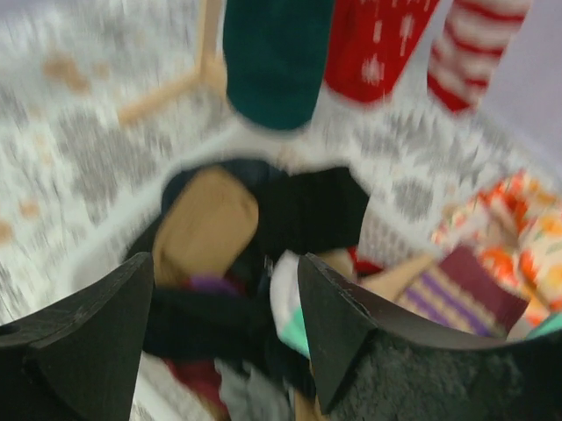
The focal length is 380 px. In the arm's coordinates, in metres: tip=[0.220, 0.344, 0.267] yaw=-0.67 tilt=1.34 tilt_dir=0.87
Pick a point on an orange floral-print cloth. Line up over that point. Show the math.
Orange floral-print cloth: pixel (527, 230)
Where the gripper would land: (203, 334)
Error right in the image: about 0.371 m
Error up in the image: about 0.126 m
Image right, in the arm's axes = (cos(yaw), sin(yaw)) = (cos(-0.67), sin(-0.67)) = (0.784, -0.621)
Image up, in the arm's axes = (-sin(yaw), cos(yaw)) = (0.621, 0.784)
Move = error right * image right + error up * image up = 0.371 * (0.784, -0.621) + 0.126 * (0.621, 0.784) = (0.369, -0.132) m
Target = tip + move = (0.220, 0.344) + (0.369, -0.132) = (0.589, 0.212) m
Distance to move = sqrt(0.369^2 + (-0.132)^2) = 0.392 m
Lined up already (within 0.02 m)? 0.392 >= 0.02, so no
